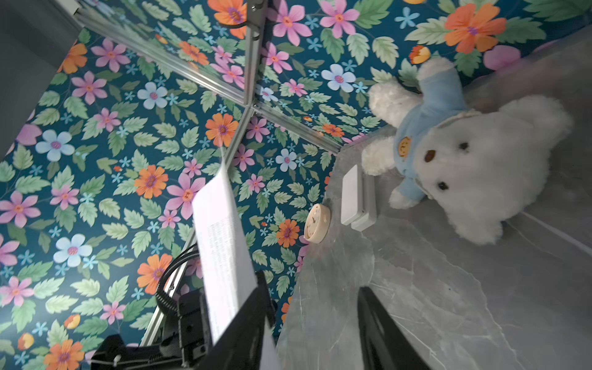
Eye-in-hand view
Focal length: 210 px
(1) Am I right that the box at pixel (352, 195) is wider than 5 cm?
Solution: Yep
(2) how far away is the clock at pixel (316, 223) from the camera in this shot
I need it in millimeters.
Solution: 687 mm
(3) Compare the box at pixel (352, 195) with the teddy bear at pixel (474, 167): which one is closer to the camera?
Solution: The teddy bear
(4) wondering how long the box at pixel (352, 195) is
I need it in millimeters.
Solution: 154 mm
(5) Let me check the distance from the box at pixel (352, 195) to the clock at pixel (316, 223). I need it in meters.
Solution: 0.225 m
